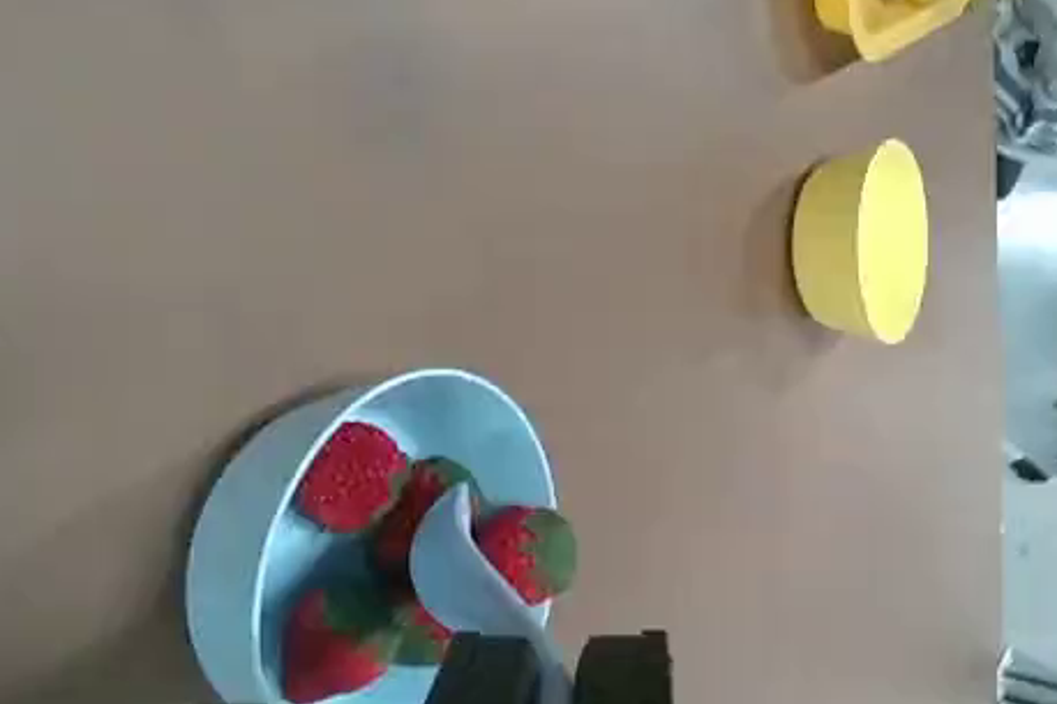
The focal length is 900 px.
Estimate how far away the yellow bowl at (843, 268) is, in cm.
50.4
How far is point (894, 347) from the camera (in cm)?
67.3
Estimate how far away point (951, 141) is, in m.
0.743
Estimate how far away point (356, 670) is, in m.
0.253
